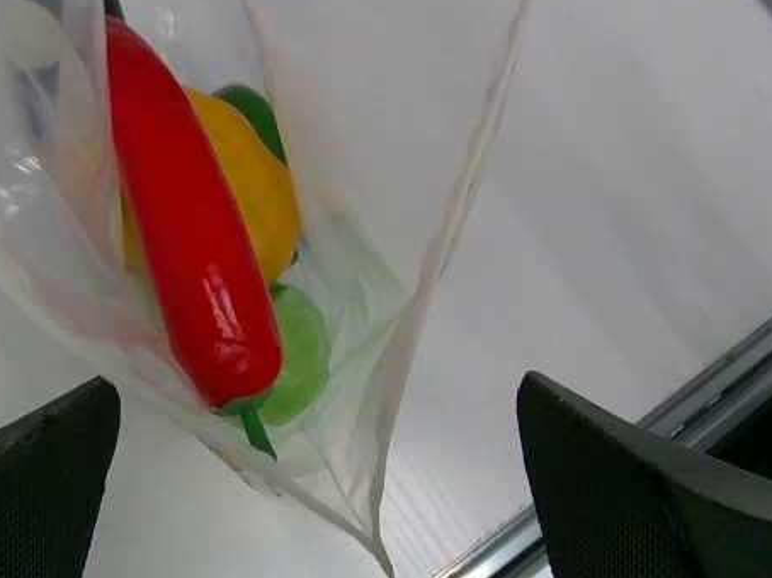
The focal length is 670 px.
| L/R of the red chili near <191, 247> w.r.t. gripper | left |
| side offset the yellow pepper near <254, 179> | 2.2 cm to the left |
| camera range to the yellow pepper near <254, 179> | 22.7 cm |
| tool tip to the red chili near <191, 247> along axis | 4.1 cm |
